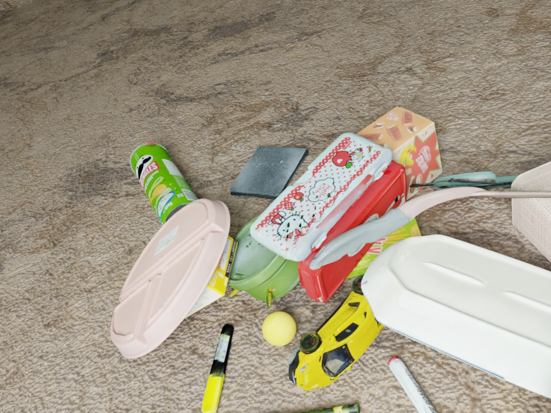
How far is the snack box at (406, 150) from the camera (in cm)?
76.7
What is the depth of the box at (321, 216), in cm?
66.2
